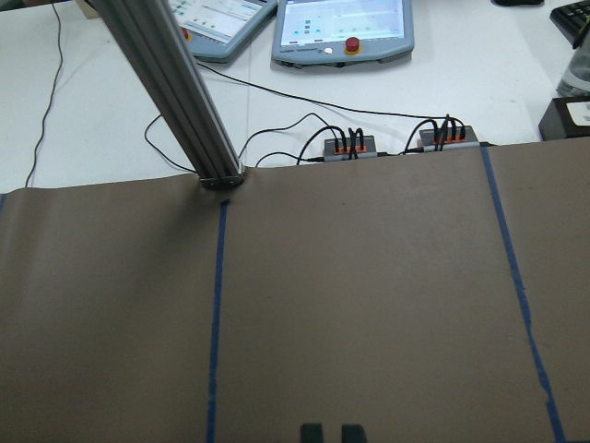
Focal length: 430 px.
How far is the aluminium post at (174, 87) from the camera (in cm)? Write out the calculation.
True span ~ 6.7 cm
Endpoints: (153, 100), (199, 73)
Span in the image = sqrt((199 - 153)**2 + (100 - 73)**2) = 53 px
Distance = focal length * true span / span in the image = 430 * 6.7 / 53 = 54.4 cm
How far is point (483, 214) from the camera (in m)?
0.597
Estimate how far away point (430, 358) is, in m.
0.520
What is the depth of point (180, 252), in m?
0.640
